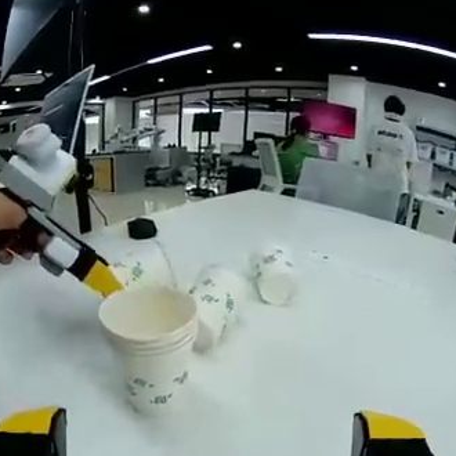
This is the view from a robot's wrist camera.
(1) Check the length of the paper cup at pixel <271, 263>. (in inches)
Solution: 3.4 inches
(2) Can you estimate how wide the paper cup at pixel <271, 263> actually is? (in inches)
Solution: 2.2 inches
